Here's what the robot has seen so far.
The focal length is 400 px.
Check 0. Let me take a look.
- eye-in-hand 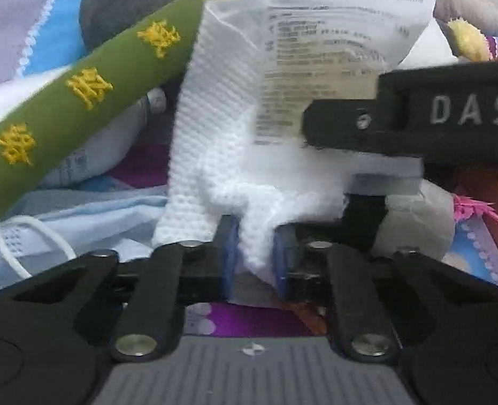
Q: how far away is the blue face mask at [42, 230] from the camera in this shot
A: 14.5 centimeters.
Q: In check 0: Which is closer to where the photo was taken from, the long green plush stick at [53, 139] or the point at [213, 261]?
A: The point at [213, 261].
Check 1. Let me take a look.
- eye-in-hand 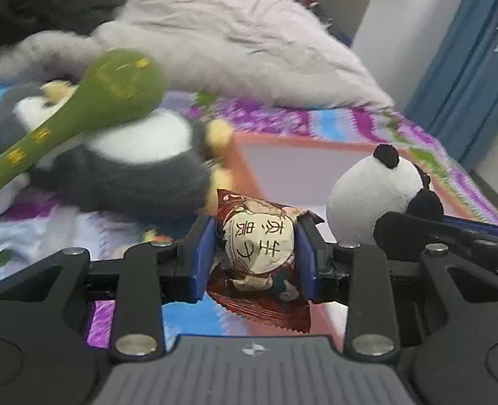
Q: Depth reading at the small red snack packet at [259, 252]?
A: 13.9 centimeters.
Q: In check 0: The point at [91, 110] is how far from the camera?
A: 14.6 centimeters.
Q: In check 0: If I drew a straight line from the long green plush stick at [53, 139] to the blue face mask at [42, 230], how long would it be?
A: 3.6 centimeters.
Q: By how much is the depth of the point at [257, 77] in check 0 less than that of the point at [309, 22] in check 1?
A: 117.2 centimeters.
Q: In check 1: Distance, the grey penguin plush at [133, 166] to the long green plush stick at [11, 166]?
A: 13.6 centimeters.
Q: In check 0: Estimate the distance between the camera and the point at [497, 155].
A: 6.4 centimeters.
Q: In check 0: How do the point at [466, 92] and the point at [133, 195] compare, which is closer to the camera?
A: The point at [466, 92].
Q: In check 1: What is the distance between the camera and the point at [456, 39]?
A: 210.4 centimeters.
